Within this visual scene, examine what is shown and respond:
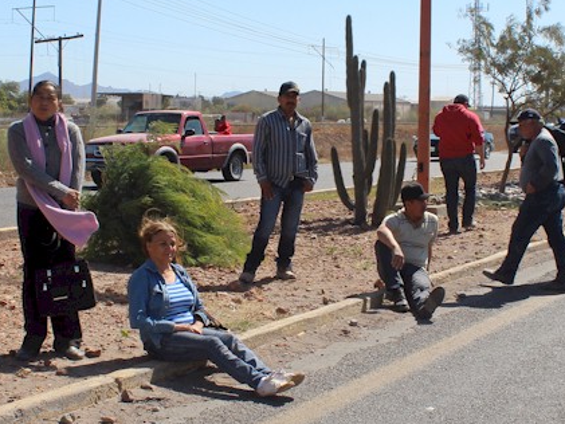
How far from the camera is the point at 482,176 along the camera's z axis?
2626 centimetres

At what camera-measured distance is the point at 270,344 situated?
7128 millimetres

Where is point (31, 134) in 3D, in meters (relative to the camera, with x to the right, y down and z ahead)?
(-1.50, -0.46, 6.17)

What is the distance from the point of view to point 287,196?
9193mm

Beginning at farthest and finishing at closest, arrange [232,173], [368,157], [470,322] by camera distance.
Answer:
[232,173]
[368,157]
[470,322]

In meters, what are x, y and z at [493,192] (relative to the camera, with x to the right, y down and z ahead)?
(4.13, -0.38, 19.84)

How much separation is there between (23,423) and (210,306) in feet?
9.83

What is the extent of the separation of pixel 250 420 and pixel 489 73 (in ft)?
60.6

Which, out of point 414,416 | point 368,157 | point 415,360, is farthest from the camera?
point 368,157

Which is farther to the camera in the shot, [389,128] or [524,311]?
[389,128]

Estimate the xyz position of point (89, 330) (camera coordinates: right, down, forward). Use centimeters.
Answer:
(-132, 81, 706)

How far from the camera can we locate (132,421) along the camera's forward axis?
5.32 m

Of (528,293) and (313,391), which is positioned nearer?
(313,391)

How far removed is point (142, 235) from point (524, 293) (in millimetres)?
4359

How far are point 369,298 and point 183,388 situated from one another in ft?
9.24

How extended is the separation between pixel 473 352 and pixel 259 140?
10.2 feet

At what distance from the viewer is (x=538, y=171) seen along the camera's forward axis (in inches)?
368

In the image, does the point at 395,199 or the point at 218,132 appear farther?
the point at 218,132

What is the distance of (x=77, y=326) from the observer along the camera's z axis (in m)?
6.42

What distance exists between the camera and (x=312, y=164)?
9.30 m

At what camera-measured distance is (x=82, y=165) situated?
6403 mm

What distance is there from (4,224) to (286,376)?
30.3 ft

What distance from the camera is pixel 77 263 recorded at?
6.36 metres
